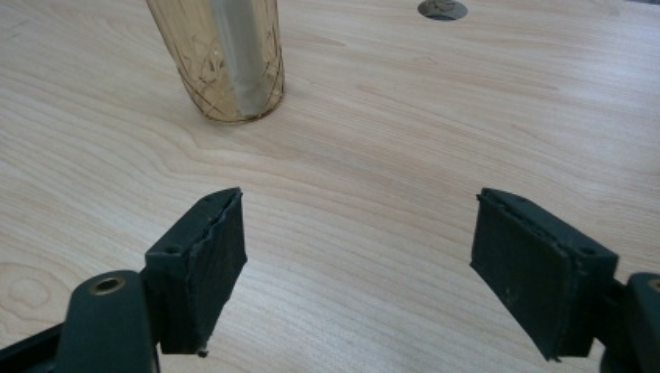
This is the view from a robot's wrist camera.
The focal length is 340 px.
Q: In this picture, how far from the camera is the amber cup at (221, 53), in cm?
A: about 20.5 cm
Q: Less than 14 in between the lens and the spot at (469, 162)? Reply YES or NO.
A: YES
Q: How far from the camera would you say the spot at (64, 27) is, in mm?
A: about 351 mm
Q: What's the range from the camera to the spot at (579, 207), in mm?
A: about 188 mm
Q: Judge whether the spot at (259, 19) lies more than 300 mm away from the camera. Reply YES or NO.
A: NO
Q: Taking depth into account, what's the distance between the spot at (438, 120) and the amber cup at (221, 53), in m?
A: about 0.150 m
